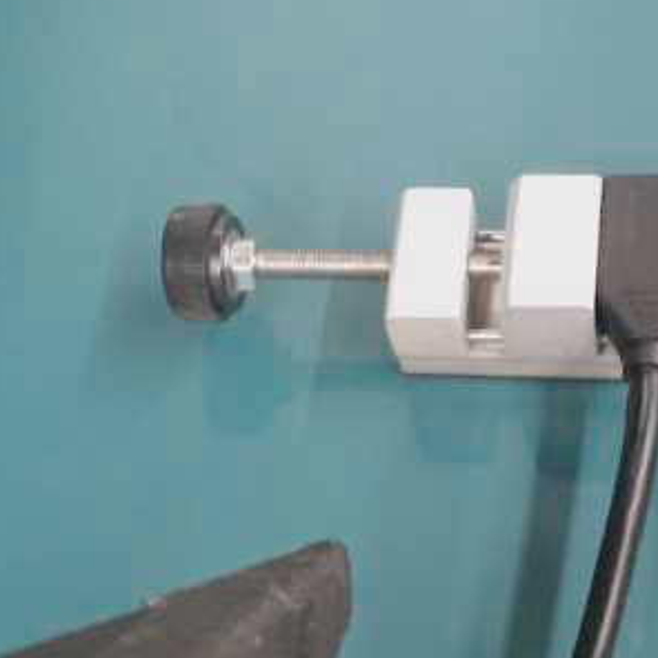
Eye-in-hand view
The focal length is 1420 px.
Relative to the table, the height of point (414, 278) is 0.02 m.
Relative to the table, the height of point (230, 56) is 0.00 m.
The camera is 0.20 m above the table.
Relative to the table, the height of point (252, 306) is 0.00 m.
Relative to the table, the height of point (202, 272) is 0.02 m.
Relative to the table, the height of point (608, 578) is 0.02 m.
